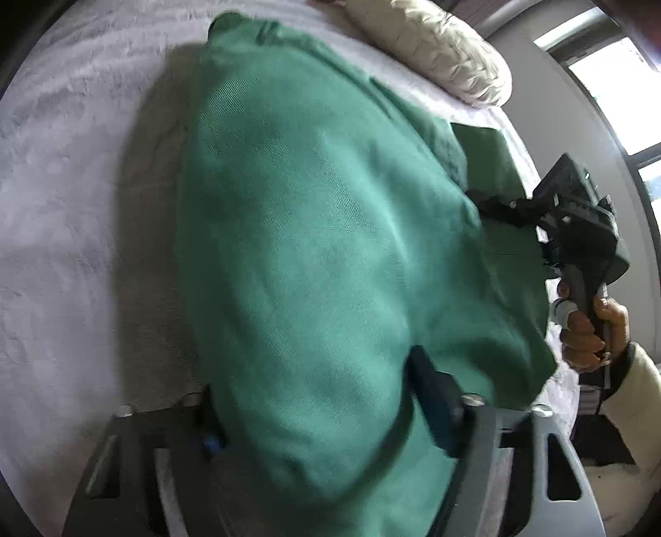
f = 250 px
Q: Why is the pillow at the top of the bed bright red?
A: It isn't red; it's cream-coloured.
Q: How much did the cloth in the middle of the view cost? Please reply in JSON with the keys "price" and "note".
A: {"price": null, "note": "The photo doesn't show what the cloth cost."}
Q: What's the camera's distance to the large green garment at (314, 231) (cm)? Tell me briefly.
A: The camera sees the large green garment at (314, 231) at a depth of 8.5 cm.
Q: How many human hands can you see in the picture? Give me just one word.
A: One
